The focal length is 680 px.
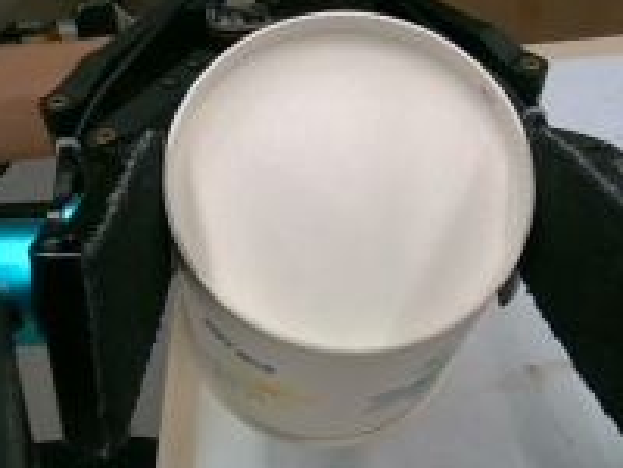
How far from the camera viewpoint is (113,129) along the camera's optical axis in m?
0.166

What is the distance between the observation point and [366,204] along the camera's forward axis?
0.348 ft

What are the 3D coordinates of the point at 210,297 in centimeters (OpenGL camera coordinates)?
(-1.5, -0.9, -9.8)

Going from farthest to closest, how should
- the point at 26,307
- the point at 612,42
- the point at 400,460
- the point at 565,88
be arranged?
the point at 612,42, the point at 565,88, the point at 400,460, the point at 26,307

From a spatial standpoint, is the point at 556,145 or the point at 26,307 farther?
the point at 556,145

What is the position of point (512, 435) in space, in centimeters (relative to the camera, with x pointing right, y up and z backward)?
(7.7, -7.7, -26.2)

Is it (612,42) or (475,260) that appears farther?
(612,42)

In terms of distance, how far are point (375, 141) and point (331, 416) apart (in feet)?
0.156

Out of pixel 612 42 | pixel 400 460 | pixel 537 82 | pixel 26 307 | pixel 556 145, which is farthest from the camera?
pixel 612 42

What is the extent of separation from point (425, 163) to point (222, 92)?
3.5 centimetres

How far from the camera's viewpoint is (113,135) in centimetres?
16.4

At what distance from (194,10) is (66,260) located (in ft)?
0.485

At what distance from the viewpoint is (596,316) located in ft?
0.284

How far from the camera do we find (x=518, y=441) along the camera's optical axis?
261 millimetres

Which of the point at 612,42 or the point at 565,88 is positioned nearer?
the point at 565,88

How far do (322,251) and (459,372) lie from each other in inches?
8.03

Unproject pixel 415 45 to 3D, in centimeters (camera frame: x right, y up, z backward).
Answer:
(1.8, 3.2, -11.5)

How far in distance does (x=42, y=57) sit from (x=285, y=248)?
0.282 meters

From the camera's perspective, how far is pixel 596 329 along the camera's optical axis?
87 millimetres

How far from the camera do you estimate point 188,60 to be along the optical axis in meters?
0.183

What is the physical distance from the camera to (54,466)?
47.6 cm

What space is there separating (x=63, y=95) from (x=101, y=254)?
0.119 metres

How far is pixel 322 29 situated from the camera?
11.4 cm
